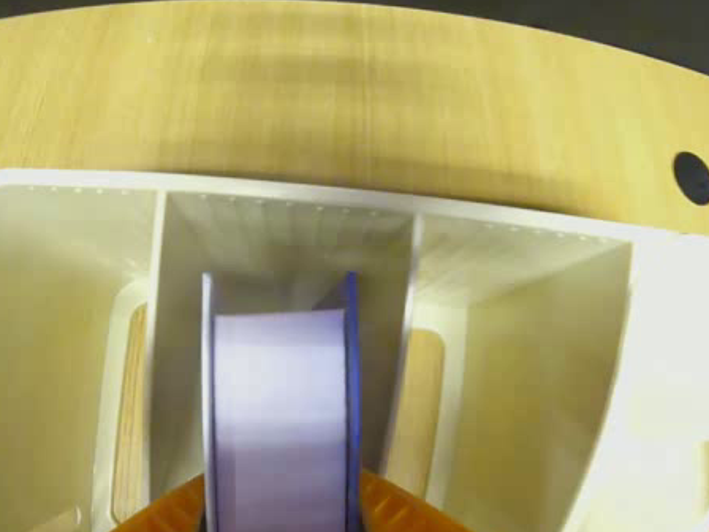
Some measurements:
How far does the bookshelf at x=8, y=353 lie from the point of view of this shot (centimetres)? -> 19.5cm
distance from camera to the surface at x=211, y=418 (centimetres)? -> 10.3cm
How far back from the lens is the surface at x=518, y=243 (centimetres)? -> 17.3cm
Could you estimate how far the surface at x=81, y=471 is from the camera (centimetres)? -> 27.0cm
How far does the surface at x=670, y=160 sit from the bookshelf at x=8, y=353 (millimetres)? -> 516mm
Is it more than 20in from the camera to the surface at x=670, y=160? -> no
